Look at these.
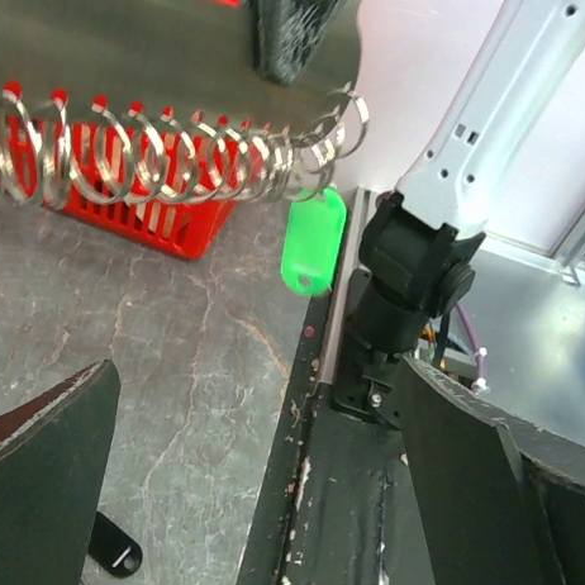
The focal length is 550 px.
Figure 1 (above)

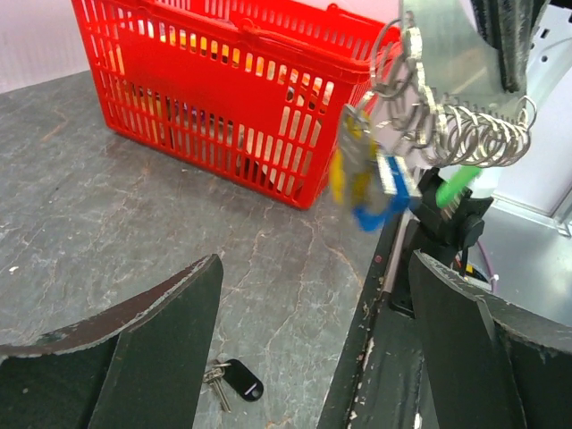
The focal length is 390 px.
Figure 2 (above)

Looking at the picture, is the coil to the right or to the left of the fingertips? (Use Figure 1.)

Left

